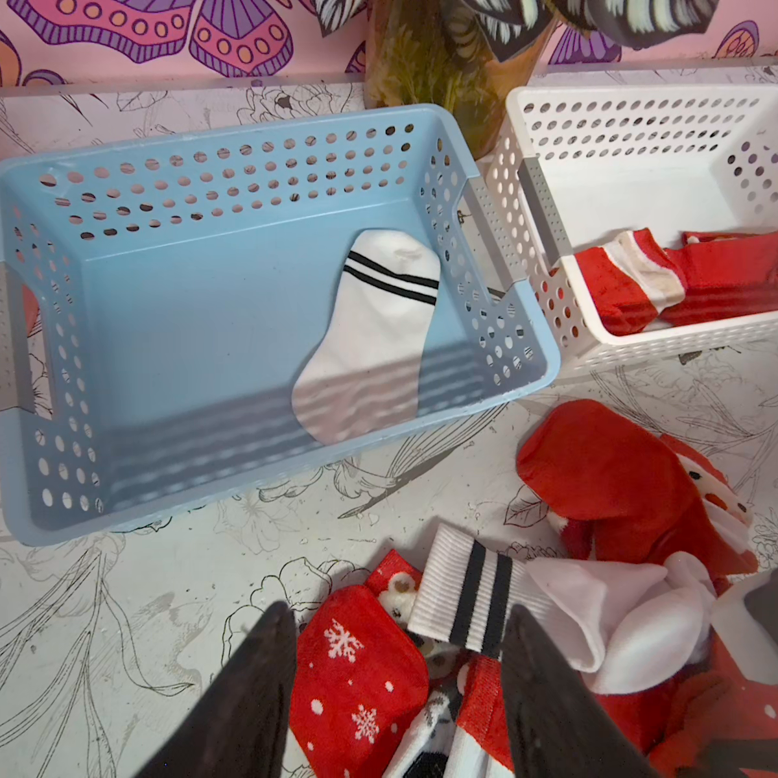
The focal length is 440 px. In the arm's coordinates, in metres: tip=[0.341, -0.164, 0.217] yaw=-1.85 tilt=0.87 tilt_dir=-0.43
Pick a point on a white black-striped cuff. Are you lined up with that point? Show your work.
White black-striped cuff: at (467, 593)
Spot straight below the gripper: (347, 593)
Offset right in the image ≈ 0.071 m
Offset up in the image ≈ 0.000 m
Image right, in the arm's axes = (cos(yaw), sin(yaw)) = (cos(-1.85), sin(-1.85)) = (-0.276, -0.961)
Image up, in the arm's axes = (-sin(yaw), cos(yaw)) = (0.961, -0.276)
Move = offset right * image right + offset up * image up = 0.071 * (-0.276, -0.961) + 0.000 * (0.961, -0.276) = (-0.020, -0.068) m
Goal = tip + move = (0.341, -0.164) + (-0.020, -0.068) = (0.321, -0.232) m
Length of the move = sqrt((-0.020)^2 + (-0.068)^2) = 0.071 m
Lined up (within 0.02 m)? 0.071 >= 0.02, so no
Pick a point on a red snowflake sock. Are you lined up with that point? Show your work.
Red snowflake sock: at (351, 673)
Spot straight below the gripper: (347, 593)
Offset right in the image ≈ 0.004 m
Offset up in the image ≈ -0.038 m
Image right, in the arm's axes = (cos(yaw), sin(yaw)) = (cos(-1.85), sin(-1.85)) = (-0.276, -0.961)
Image up, in the arm's axes = (-sin(yaw), cos(yaw)) = (0.961, -0.276)
Move = offset right * image right + offset up * image up = 0.004 * (-0.276, -0.961) + (-0.038) * (0.961, -0.276) = (-0.038, 0.007) m
Goal = tip + move = (0.341, -0.164) + (-0.038, 0.007) = (0.303, -0.157) m
Length of the move = sqrt((-0.038)^2 + 0.007^2) = 0.039 m
Lined up (within 0.02 m)? 0.039 >= 0.02, so no
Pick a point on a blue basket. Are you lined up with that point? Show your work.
Blue basket: at (205, 142)
Spot straight below the gripper: (347, 593)
Offset right in the image ≈ -0.106 m
Offset up in the image ≈ 0.250 m
Image right, in the arm's axes = (cos(yaw), sin(yaw)) = (cos(-1.85), sin(-1.85)) = (-0.276, -0.961)
Image up, in the arm's axes = (-sin(yaw), cos(yaw)) = (0.961, -0.276)
Move = offset right * image right + offset up * image up = -0.106 * (-0.276, -0.961) + 0.250 * (0.961, -0.276) = (0.270, 0.033) m
Goal = tip + move = (0.341, -0.164) + (0.270, 0.033) = (0.611, -0.131) m
Length of the move = sqrt(0.270^2 + 0.033^2) = 0.272 m
Lined up (within 0.02 m)? 0.272 >= 0.02, so no
